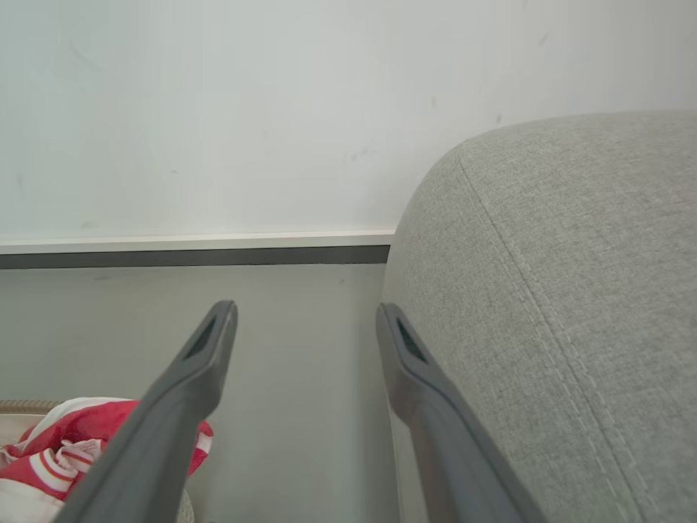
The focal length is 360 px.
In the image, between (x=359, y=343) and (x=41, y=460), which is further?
(x=359, y=343)

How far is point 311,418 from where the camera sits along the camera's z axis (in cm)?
45.5

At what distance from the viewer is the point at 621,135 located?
235 mm

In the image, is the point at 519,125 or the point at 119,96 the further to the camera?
the point at 119,96

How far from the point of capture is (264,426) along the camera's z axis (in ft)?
1.461

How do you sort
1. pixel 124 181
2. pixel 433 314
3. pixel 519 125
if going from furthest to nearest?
pixel 124 181
pixel 519 125
pixel 433 314

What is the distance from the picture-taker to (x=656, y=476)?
104 mm

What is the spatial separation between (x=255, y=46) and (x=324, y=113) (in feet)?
0.395

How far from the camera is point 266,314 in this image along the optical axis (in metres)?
0.593

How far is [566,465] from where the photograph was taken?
4.73 inches

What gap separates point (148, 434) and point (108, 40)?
56.5 centimetres

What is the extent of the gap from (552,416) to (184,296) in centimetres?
62.1

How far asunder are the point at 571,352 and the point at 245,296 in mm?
556

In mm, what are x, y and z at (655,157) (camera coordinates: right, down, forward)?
(167, -57, 207)

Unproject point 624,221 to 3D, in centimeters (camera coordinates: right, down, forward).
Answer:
(12.8, -1.9, 17.5)

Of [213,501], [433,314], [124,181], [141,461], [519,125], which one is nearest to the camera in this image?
[141,461]

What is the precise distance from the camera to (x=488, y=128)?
534 mm

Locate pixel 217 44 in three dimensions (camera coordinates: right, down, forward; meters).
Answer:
(-0.168, -0.278, 0.449)

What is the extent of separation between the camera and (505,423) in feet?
0.476

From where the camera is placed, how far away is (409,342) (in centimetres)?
9.5

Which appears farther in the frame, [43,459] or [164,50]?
[164,50]

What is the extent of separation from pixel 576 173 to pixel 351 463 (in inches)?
14.87

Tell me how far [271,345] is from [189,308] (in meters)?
0.177
